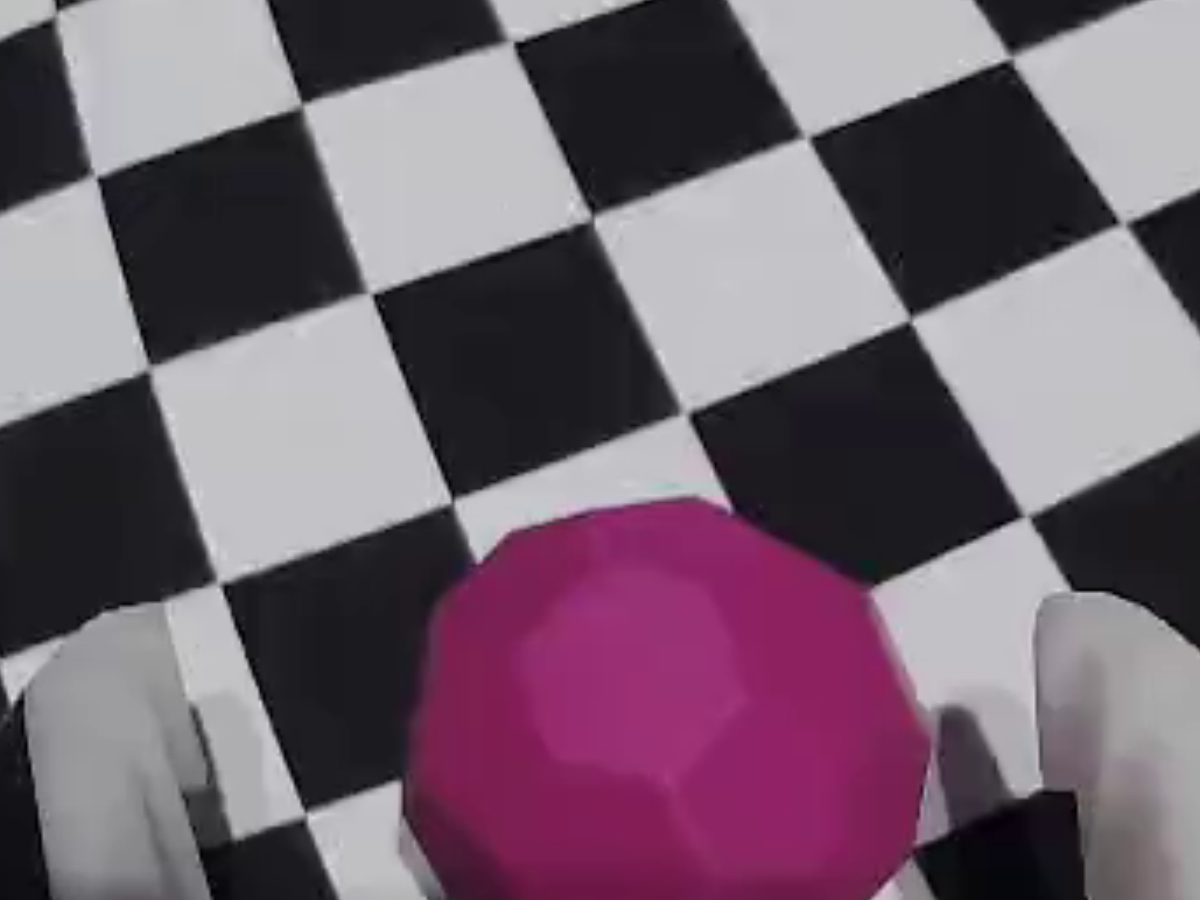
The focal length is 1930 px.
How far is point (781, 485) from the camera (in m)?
0.150
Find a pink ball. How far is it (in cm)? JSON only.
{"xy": [669, 754], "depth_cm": 10.6}
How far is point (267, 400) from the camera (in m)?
0.150
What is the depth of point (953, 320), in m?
0.157
